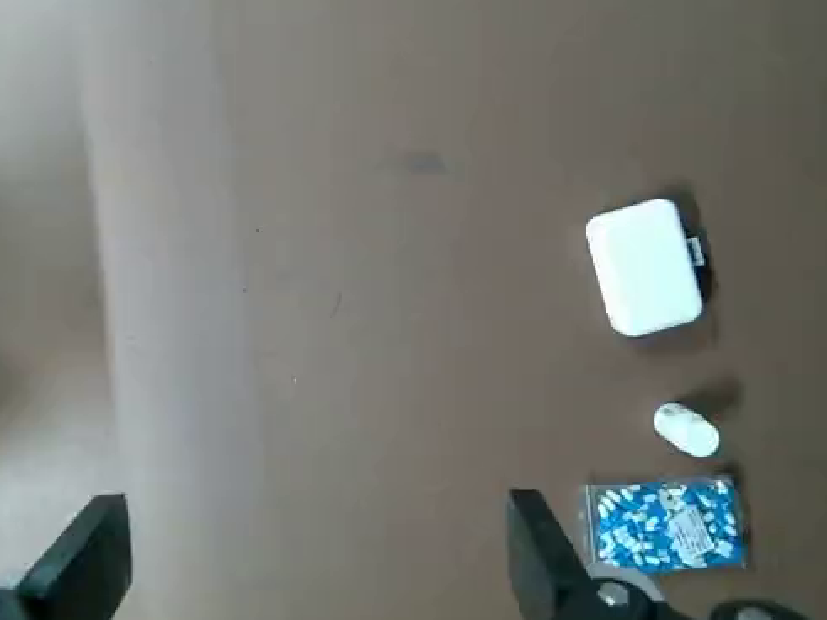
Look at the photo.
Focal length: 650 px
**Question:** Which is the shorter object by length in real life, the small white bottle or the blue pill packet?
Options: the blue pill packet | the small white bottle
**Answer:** the small white bottle

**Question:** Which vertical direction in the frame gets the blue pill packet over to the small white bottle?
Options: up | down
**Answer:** up

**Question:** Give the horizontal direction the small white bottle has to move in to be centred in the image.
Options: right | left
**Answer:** left

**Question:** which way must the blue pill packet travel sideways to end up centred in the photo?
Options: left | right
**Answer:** left

